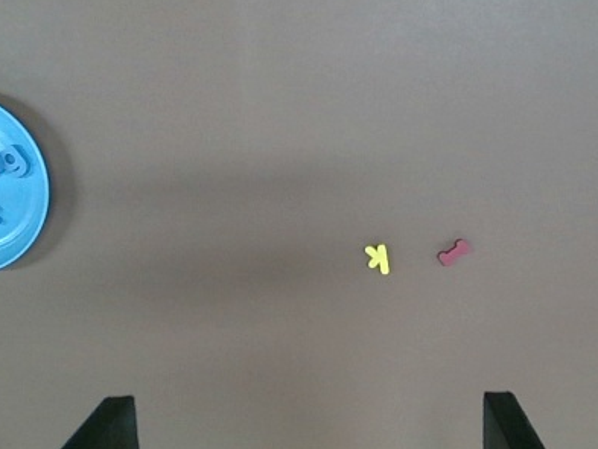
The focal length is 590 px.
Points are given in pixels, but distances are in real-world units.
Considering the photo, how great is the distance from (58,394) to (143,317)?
0.480 feet

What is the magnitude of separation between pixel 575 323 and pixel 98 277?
21.05 inches

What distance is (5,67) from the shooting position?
633mm

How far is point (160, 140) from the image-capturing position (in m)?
0.64

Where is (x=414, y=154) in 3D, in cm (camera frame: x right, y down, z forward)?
(12.2, -7.4, 60.9)

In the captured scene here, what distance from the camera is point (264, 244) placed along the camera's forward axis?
2.137 ft

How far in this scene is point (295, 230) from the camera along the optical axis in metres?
0.64

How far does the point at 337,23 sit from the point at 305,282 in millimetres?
278

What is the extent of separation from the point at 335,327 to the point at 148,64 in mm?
348

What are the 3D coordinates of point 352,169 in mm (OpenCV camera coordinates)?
(57, -59, 621)

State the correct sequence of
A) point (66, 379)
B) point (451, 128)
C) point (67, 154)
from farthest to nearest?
1. point (66, 379)
2. point (67, 154)
3. point (451, 128)

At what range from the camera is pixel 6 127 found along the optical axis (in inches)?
24.88

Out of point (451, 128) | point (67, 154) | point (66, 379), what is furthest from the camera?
point (66, 379)

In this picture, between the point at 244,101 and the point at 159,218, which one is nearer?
the point at 244,101

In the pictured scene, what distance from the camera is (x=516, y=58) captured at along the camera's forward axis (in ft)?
1.88

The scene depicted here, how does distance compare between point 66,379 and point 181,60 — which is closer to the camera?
point 181,60

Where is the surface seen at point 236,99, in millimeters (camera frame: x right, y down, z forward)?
(-64, -131, 615)

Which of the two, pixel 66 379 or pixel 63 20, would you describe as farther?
pixel 66 379

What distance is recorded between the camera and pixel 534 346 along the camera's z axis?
647 mm

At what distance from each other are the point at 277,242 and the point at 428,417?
269 millimetres

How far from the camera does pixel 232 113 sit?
2.032ft

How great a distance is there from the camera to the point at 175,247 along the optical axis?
2.175 ft

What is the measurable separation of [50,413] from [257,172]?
38.4 cm
